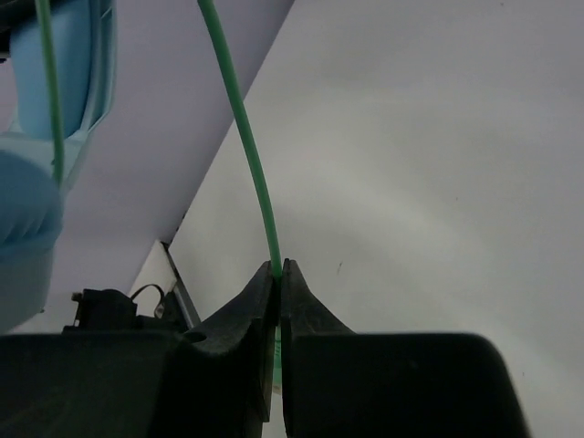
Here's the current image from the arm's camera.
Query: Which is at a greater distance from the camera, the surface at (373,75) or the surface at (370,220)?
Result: surface at (373,75)
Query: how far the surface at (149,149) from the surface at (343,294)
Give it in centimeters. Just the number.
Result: 53.7
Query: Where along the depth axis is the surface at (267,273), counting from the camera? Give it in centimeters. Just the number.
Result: 12.3
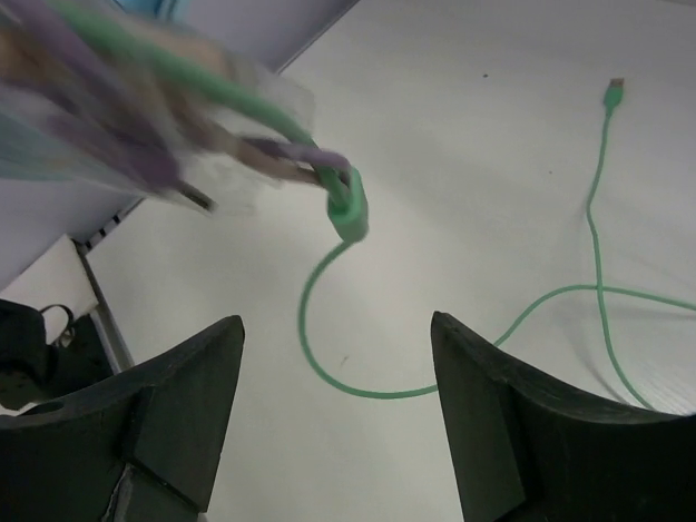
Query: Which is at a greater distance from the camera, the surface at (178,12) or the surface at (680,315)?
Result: surface at (178,12)
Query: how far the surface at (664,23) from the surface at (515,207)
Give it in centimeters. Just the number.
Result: 25.7
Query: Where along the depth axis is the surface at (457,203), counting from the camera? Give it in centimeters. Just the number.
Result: 44.2
